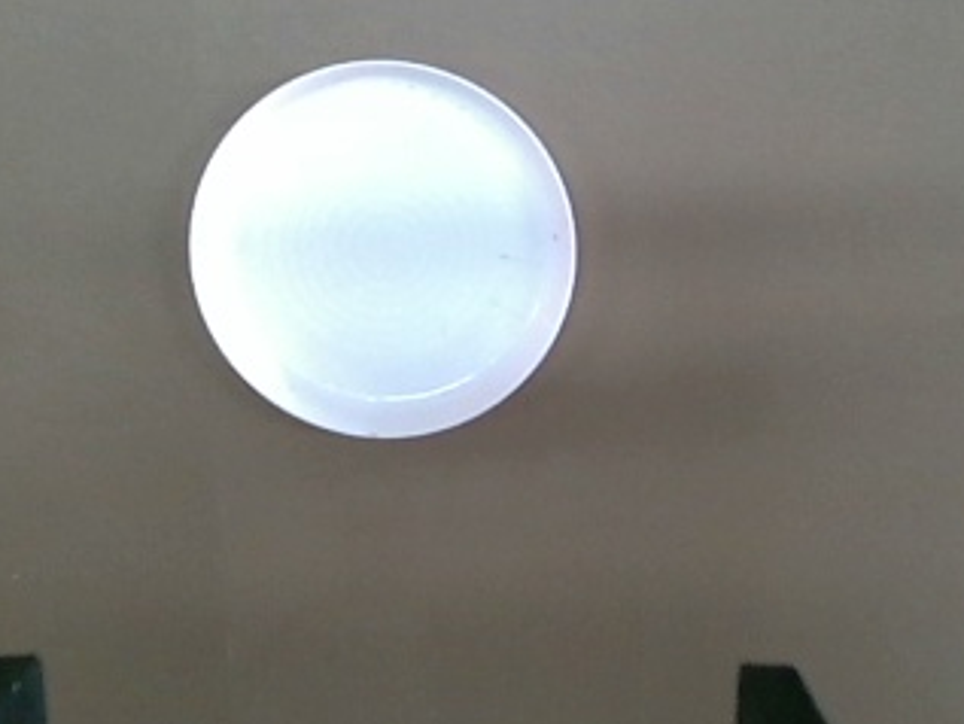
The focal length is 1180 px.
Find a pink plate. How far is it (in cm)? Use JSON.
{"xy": [384, 323], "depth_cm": 58.7}
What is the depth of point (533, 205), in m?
0.570
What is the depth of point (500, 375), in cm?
58.1
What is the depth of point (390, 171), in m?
0.572
